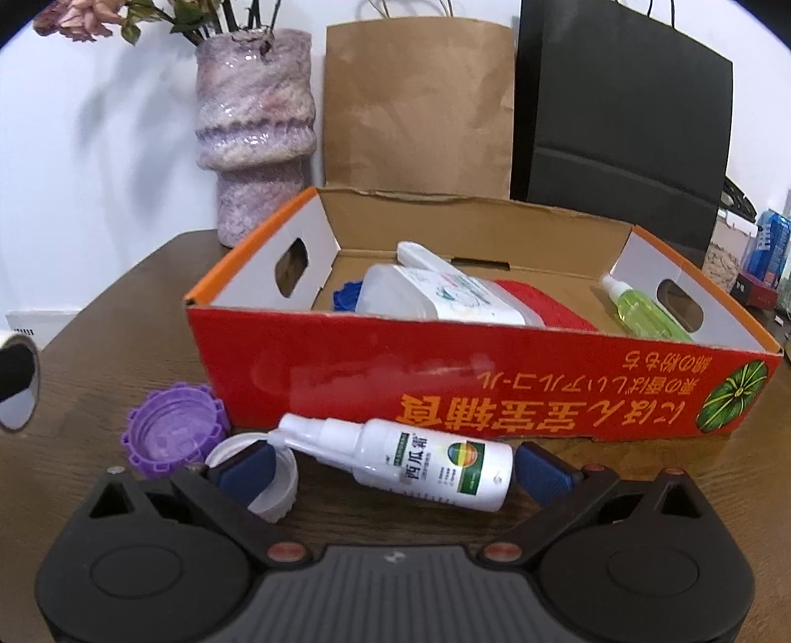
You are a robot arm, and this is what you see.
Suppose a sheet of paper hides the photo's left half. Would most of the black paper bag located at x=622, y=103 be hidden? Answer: No.
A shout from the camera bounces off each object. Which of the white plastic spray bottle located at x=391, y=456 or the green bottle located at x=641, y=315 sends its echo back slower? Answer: The green bottle.
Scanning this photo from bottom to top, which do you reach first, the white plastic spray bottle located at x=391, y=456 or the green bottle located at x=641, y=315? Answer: The white plastic spray bottle.
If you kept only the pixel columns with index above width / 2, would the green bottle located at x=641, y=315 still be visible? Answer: Yes.
